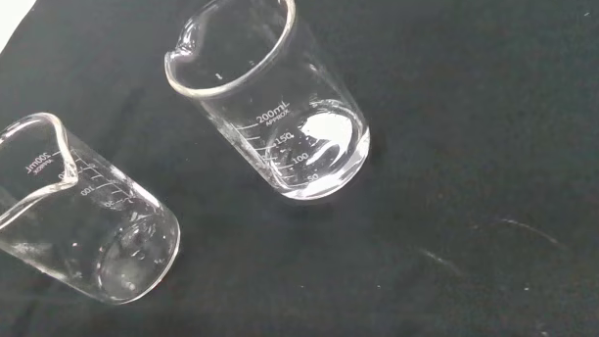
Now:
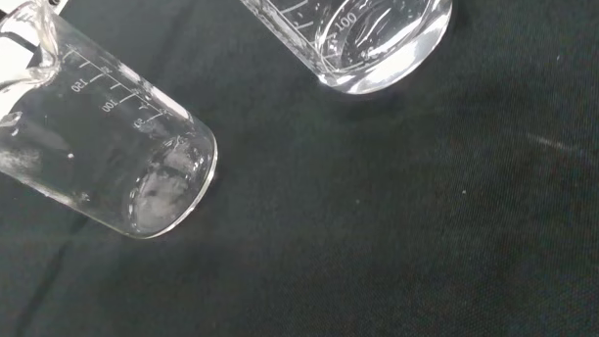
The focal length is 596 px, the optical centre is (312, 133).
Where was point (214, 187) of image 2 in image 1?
[179, 264]
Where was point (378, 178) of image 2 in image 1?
[317, 270]
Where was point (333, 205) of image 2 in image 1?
[282, 288]
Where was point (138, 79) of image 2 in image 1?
[124, 178]
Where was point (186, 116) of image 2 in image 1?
[157, 205]
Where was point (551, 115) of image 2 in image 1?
[435, 237]
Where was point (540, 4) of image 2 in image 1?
[430, 152]
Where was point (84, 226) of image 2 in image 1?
[50, 288]
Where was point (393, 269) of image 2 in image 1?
out of view
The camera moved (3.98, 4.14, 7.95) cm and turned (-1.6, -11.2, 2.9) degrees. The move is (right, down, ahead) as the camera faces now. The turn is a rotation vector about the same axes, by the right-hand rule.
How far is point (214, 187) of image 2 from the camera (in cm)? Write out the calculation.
Same point in image 1: (179, 264)
Lens distortion: small
Corrected for the turn = (179, 264) rotated by (1.6, 11.2, -2.9) degrees = (304, 247)
Disparity in x = 304 − 214 = 90 px
Pixels from centre = 304 − 312 = -8 px
Depth = (focal length × move right − pixels from centre × move ahead) ÷ disparity = (596 × 3.98 − (-8) × 7.95) ÷ 90 = (2372.08 − (-63.6)) ÷ 90 = 2435.68 ÷ 90 = 27.1 cm
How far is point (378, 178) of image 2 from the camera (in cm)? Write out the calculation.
Same point in image 1: (317, 270)
Lens distortion: small
Corrected for the turn = (317, 270) rotated by (1.6, 11.2, -2.9) degrees = (441, 252)
Disparity in y = 252 − 178 = 74 px
Pixels from centre = 252 − 133 = 119 px
Depth = (focal length × move down − pixels from centre × move ahead) ÷ disparity = (596 × 4.14 − 119 × 7.95) ÷ 74 = (2467.44 − 946.05) ÷ 74 = 1521.39 ÷ 74 = 20.6 cm
